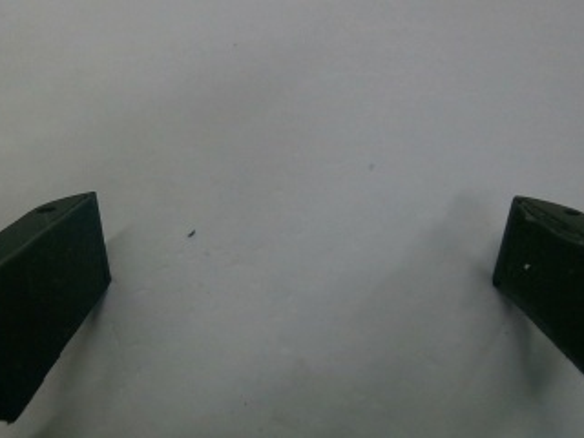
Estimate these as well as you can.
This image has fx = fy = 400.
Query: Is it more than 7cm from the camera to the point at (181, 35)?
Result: yes
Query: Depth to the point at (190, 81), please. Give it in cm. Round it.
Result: 12cm
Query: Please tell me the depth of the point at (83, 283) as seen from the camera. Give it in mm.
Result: 75mm
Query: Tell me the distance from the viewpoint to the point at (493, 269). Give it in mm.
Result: 100mm
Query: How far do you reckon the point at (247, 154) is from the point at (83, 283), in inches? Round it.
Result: 2in
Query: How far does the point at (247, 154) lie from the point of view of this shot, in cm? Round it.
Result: 11cm
